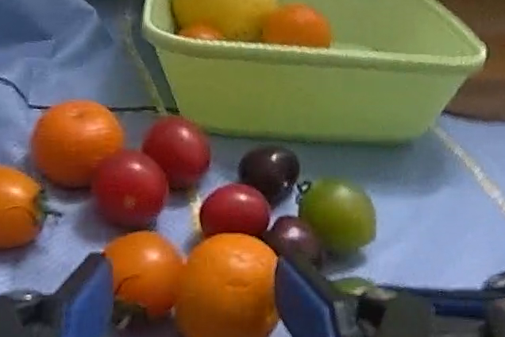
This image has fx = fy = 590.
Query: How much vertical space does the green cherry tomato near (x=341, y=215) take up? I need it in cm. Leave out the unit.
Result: 2.4
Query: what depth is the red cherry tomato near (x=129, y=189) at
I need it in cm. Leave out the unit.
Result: 21.4
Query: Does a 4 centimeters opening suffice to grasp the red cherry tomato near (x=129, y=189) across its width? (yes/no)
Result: Yes.
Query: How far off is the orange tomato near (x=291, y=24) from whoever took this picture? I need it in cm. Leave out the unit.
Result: 33.2
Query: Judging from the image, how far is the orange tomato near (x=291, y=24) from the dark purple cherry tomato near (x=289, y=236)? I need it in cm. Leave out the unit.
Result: 16.3
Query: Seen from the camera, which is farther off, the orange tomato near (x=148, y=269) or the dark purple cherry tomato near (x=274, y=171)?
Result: dark purple cherry tomato
